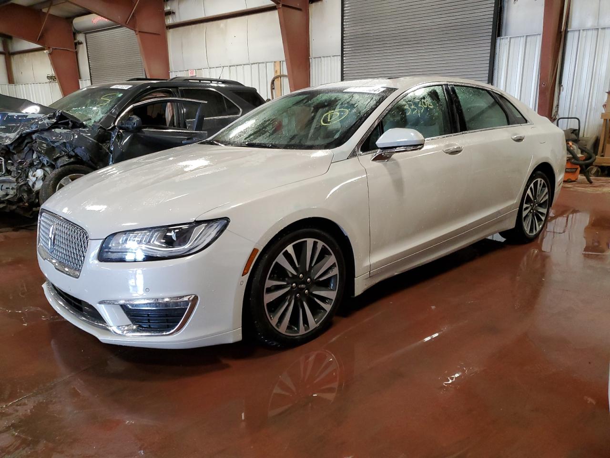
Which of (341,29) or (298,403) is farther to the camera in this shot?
(341,29)

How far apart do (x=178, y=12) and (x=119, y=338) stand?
1258cm

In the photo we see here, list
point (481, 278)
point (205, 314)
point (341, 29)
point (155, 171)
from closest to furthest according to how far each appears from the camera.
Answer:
point (205, 314) → point (155, 171) → point (481, 278) → point (341, 29)

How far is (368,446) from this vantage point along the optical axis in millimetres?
1726

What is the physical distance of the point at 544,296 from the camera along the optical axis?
3.01m

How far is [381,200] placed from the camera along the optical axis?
2574mm

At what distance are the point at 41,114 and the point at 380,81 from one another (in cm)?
382

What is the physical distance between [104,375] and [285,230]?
1.11 metres

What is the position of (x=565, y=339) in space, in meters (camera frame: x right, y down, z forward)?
(1.38, 0.59, 2.47)

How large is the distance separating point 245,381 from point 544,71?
7659 mm

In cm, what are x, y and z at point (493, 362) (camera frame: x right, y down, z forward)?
(91, 65, 226)

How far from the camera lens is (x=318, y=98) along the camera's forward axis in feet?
10.2

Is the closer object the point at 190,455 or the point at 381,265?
the point at 190,455

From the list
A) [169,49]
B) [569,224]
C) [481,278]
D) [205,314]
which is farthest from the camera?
[169,49]

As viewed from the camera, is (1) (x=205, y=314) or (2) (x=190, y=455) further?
(1) (x=205, y=314)

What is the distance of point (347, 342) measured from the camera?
248cm

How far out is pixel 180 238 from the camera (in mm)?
1984

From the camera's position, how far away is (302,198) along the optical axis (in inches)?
88.6

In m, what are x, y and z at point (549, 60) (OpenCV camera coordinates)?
(3.98, -2.74, 7.57)

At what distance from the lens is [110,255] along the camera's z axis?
200 cm

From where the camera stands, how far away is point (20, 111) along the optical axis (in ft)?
16.7

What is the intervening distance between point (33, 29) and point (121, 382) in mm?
15873

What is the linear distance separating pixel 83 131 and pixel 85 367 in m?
3.13
